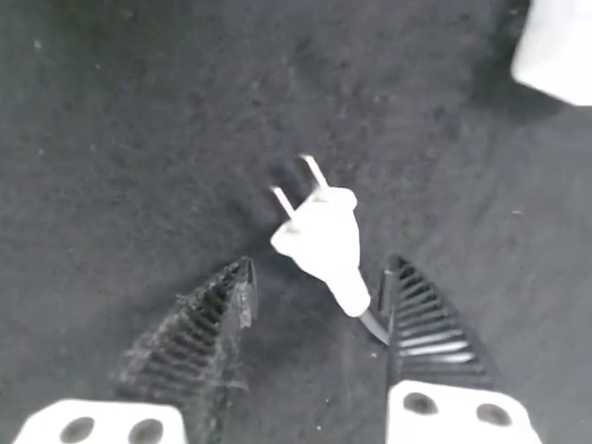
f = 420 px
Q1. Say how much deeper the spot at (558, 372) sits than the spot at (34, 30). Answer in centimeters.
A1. 7.3 centimetres.

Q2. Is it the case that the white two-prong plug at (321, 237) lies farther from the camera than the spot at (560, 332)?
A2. No.

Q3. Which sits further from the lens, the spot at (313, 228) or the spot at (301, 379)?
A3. The spot at (301, 379).

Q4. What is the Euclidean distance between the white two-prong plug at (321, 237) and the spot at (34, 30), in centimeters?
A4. 8.4 centimetres.

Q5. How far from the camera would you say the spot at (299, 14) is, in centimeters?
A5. 10.6 centimetres.

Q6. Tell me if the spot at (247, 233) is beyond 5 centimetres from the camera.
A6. Yes.

